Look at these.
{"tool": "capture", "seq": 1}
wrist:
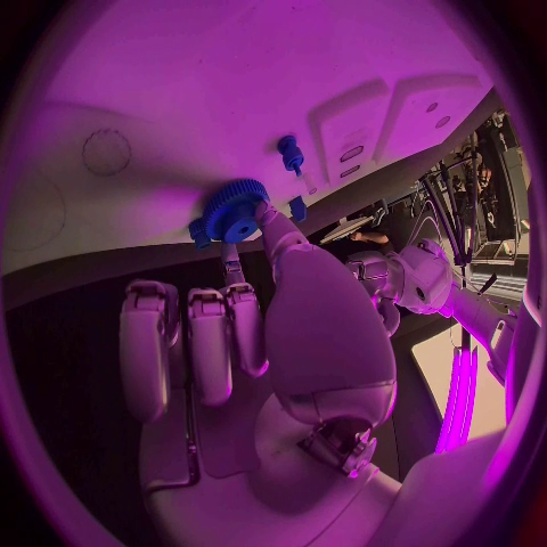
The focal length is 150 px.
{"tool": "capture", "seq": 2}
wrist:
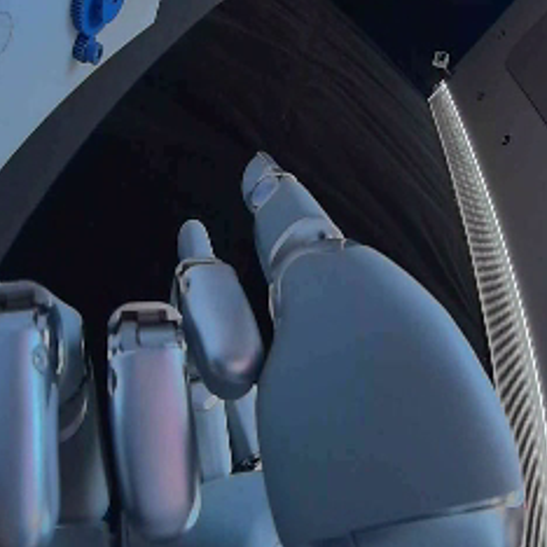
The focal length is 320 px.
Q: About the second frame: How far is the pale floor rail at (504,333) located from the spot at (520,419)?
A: 373 mm.
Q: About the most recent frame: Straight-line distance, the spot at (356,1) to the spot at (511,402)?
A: 2868 mm.
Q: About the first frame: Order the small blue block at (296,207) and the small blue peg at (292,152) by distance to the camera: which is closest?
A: The small blue peg.
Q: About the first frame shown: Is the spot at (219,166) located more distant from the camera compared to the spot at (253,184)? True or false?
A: False.
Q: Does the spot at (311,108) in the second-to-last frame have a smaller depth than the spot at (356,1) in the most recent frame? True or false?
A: True.
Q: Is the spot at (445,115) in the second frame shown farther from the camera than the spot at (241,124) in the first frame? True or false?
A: True.
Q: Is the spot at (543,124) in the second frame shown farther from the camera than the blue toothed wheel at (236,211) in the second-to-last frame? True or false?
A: True.
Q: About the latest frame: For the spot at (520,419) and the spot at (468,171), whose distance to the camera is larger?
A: The spot at (468,171).
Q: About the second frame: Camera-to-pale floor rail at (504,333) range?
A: 1280 mm.
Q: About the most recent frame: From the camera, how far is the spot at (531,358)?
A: 1130 mm.
